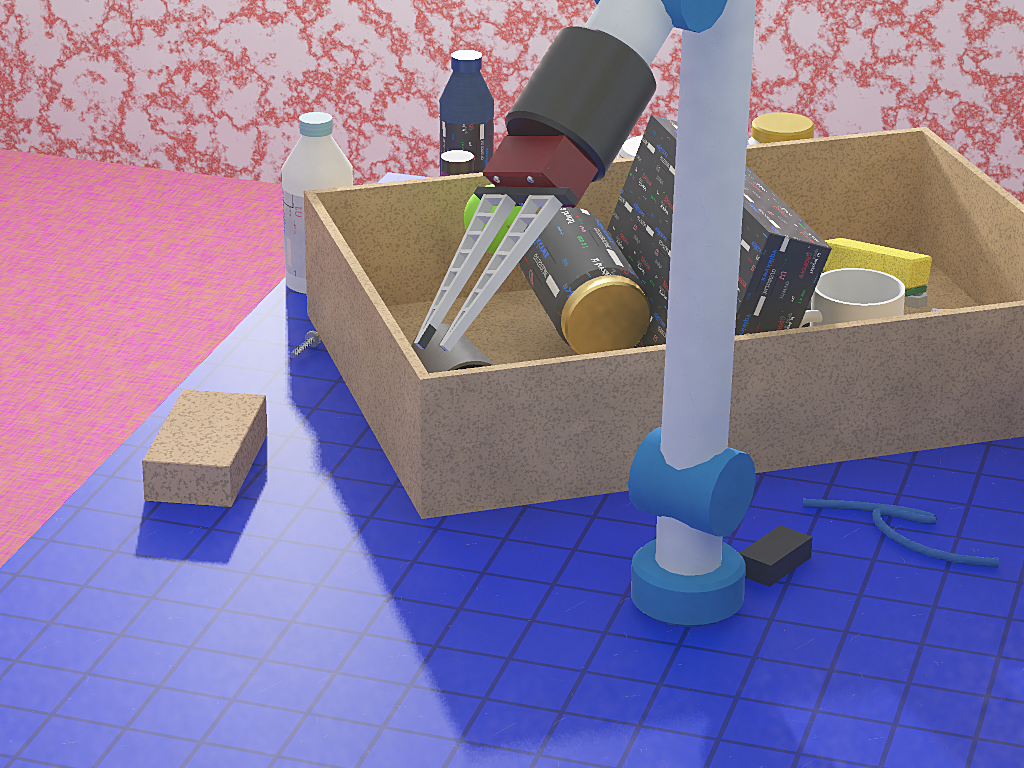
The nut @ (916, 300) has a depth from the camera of 2.43 m.
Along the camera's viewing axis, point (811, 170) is 2.50 m out.
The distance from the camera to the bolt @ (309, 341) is 2.35 m.
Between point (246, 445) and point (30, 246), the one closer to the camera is point (246, 445).
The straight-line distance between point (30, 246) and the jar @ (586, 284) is 2.79 m.
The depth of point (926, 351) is 2.15 m.
